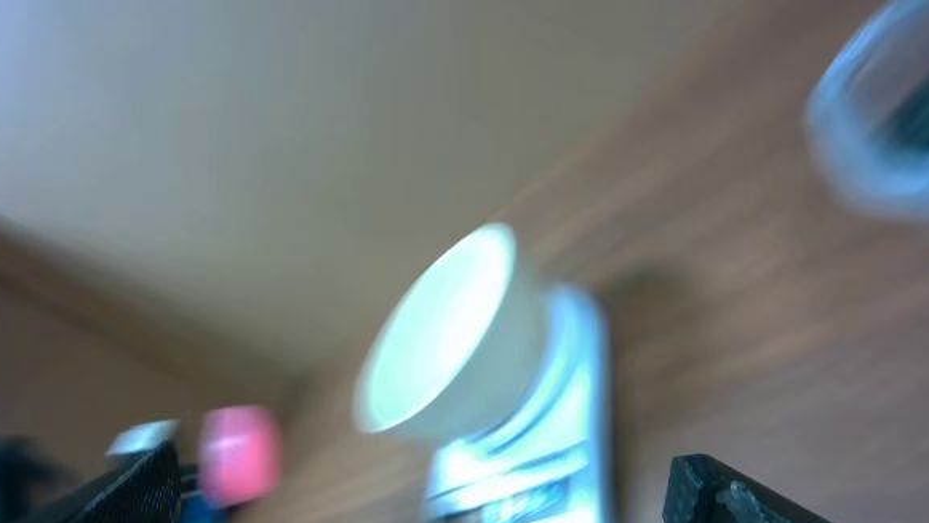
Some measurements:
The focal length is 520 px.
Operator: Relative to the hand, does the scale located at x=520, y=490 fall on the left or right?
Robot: Right.
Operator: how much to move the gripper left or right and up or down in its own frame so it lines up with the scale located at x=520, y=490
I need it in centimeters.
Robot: Right 5.5 cm, down 17.9 cm.
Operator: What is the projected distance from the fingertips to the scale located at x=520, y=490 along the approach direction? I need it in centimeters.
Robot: 17.0 cm.
